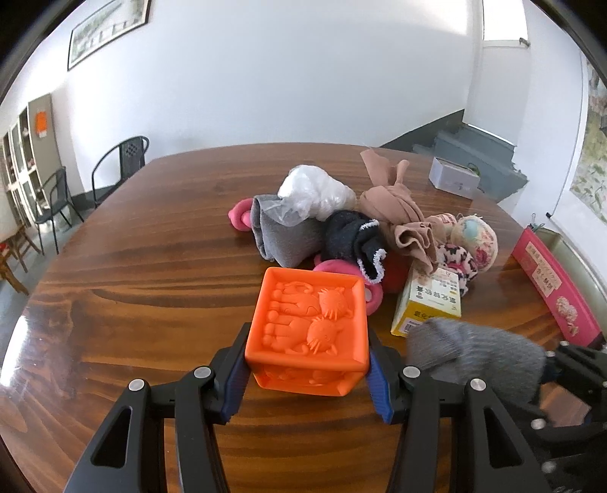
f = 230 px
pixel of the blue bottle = Not in view.
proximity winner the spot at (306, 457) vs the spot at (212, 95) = spot at (306, 457)
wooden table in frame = YES.
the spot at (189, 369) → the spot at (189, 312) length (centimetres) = 5.7
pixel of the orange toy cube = (309, 331)
